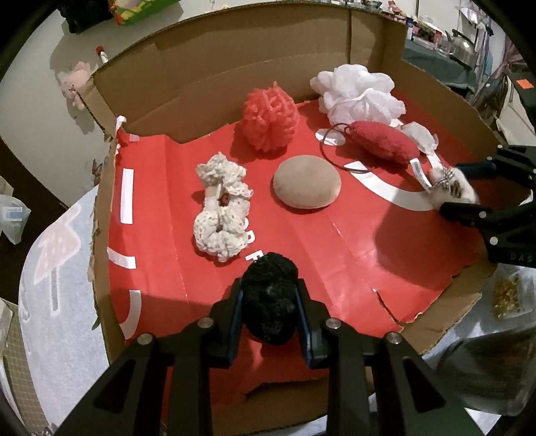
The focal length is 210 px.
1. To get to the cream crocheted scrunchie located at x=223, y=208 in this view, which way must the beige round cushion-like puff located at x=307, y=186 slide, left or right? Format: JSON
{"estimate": "left"}
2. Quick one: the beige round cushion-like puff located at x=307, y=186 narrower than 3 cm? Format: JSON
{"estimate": false}
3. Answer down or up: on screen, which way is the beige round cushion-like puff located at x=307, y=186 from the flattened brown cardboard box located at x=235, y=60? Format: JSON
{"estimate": "down"}
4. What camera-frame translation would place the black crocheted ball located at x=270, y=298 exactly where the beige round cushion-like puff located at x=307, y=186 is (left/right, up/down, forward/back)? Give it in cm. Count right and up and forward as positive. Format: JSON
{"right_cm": 2.8, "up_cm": 6.6, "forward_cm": 5.4}
